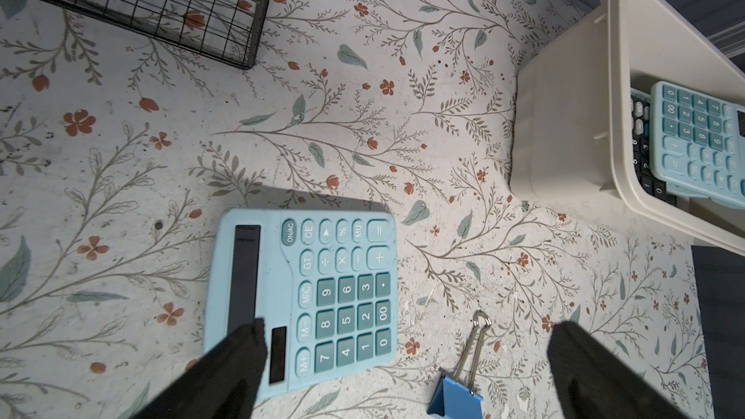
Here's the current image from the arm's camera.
Compared with the blue binder clip, the light blue calculator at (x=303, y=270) sits to the left in the photo.
Gripper direction (vertical, image) to get closer to the blue binder clip: down.
The light blue calculator is the target; the vertical direction the blue binder clip needs to travel in the image is up.
